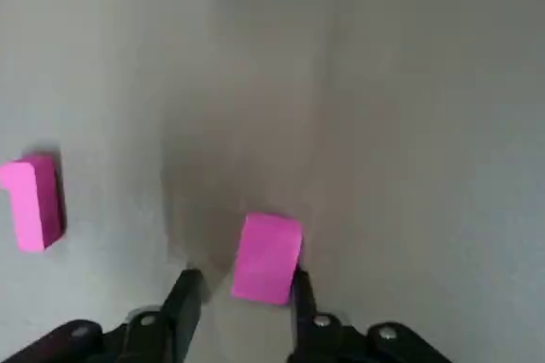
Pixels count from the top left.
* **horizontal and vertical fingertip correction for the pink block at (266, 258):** right 0.3 in, up 0.7 in
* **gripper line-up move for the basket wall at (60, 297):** can't see any basket wall
